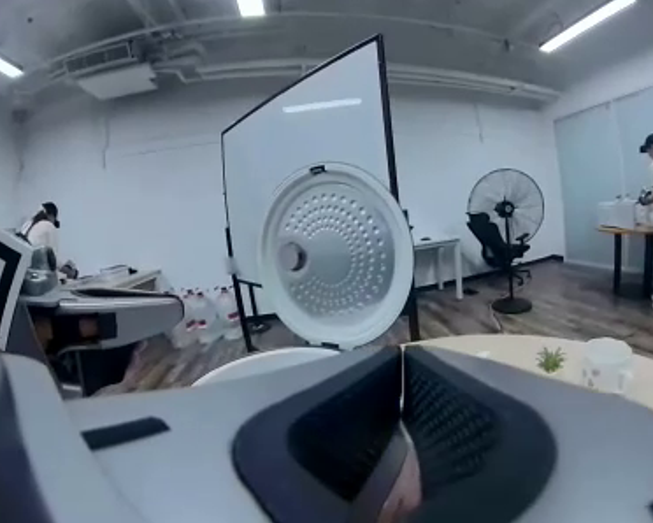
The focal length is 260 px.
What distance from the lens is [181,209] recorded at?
3.048 m

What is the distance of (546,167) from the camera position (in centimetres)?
298.8

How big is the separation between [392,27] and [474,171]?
88.27 inches

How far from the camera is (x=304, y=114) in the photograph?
0.932 metres

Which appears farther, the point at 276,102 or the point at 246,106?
the point at 246,106

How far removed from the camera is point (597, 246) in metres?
2.462

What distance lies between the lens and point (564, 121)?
255.6 cm

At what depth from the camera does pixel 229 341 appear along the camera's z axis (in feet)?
9.230

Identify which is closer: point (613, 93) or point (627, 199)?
point (627, 199)

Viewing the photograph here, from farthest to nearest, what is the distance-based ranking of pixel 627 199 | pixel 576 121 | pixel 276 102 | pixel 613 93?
pixel 576 121, pixel 613 93, pixel 627 199, pixel 276 102

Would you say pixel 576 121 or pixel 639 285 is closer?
pixel 639 285

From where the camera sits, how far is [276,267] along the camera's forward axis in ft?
1.476

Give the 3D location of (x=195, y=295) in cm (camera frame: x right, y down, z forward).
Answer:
(-137.4, 37.4, 282.9)

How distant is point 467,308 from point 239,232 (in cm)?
231.3

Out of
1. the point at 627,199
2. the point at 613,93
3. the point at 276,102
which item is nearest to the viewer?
the point at 276,102

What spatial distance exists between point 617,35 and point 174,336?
6.331 metres

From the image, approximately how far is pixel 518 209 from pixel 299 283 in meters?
2.536

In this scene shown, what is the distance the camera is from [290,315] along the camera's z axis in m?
0.439

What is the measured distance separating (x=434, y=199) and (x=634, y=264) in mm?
2871

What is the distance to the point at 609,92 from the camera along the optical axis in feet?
5.445

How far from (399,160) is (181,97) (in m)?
2.844

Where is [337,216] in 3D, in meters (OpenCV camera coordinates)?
(0.015, -0.063, 0.374)

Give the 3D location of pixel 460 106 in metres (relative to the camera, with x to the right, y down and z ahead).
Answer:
(1.785, -2.170, 2.944)
